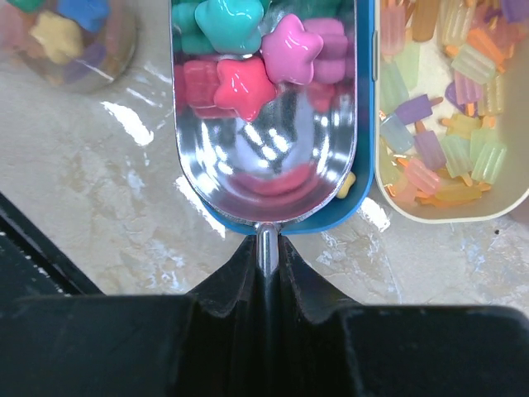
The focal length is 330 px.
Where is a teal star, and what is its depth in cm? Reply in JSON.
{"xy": [228, 22], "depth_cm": 10.5}
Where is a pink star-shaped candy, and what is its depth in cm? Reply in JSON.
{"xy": [291, 49], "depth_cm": 10.8}
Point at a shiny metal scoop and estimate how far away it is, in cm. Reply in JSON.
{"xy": [267, 171], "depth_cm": 11.9}
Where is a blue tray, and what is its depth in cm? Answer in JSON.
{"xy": [336, 211], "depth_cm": 19.6}
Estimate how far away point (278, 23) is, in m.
0.111
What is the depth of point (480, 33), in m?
0.197
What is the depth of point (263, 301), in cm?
10.5
